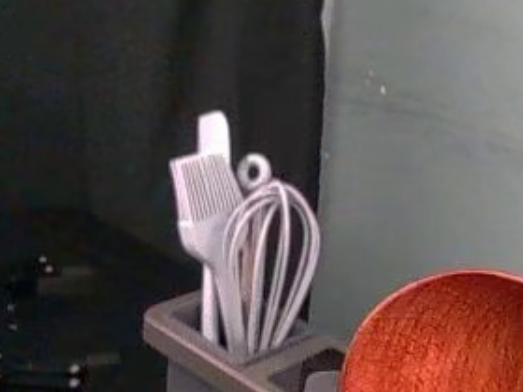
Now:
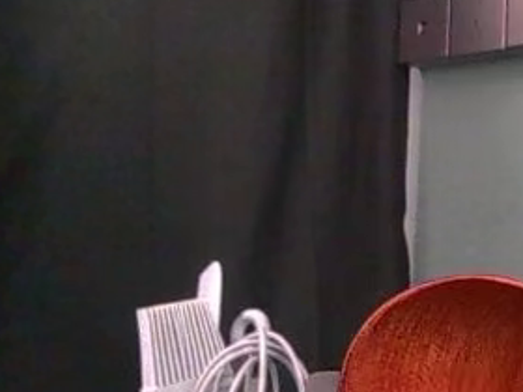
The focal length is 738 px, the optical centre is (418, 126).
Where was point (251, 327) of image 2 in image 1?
[254, 169]
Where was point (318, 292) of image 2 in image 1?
[238, 75]
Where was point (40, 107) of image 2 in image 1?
out of view
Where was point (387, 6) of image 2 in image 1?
out of view
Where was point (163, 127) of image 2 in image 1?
out of view
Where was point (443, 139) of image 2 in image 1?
out of view
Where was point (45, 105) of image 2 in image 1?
out of view
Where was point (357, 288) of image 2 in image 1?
[275, 73]
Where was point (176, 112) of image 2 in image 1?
out of view
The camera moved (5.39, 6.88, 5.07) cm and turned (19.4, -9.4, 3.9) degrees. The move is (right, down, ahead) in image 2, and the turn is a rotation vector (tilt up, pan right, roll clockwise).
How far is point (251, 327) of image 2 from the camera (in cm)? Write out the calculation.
Same point in image 1: (254, 169)
Lens distortion: small
With the camera's turn undone = (254, 169) rotated by (-19.4, 9.4, -3.9) degrees = (383, 439)
Parallax in x = 383 - 251 = 132 px
Pixels from centre = 383 - 418 = -35 px
Depth = (focal length * move right - pixels from centre * move ahead) / parallax = (738 * 5.39 - (-35) * 5.07) / 132 = (3977.82 - (-177.45)) / 132 = 4155.27 / 132 = 31.5 cm
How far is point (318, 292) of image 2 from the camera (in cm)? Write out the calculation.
Same point in image 1: (238, 75)
Lens distortion: small
With the camera's turn undone = (238, 75) rotated by (-19.4, 9.4, -3.9) degrees = (365, 337)
Parallax in x = 365 - 318 = 47 px
Pixels from centre = 365 - 418 = -53 px
Depth = (focal length * move right - pixels from centre * move ahead) / parallax = (738 * 5.39 - (-53) * 5.07) / 47 = (3977.82 - (-268.71)) / 47 = 4246.53 / 47 = 90.4 cm
